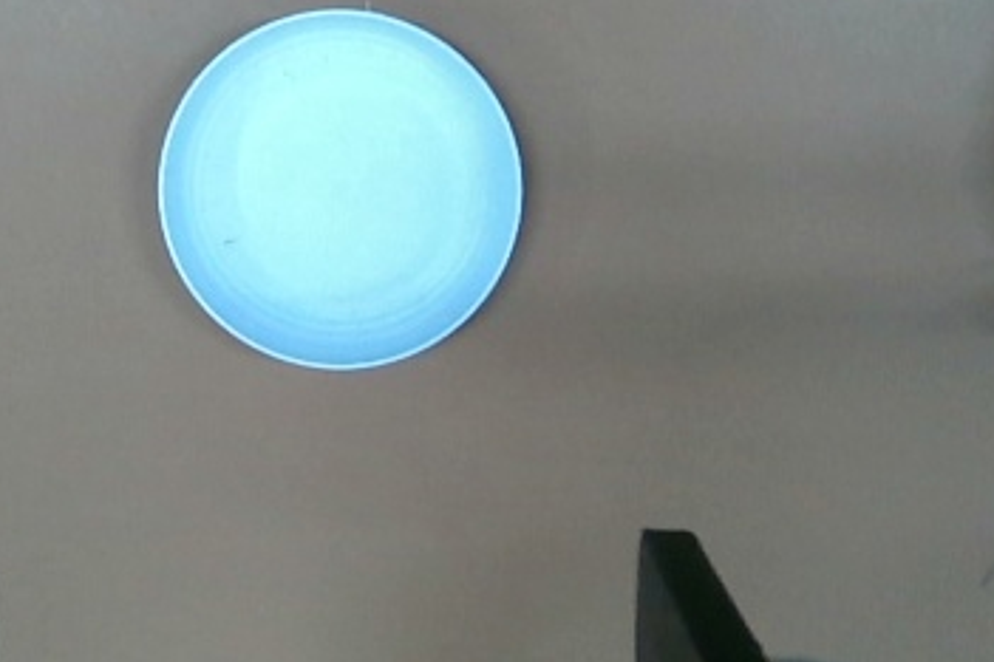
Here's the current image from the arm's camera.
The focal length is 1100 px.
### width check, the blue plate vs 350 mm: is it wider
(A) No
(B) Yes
(A)

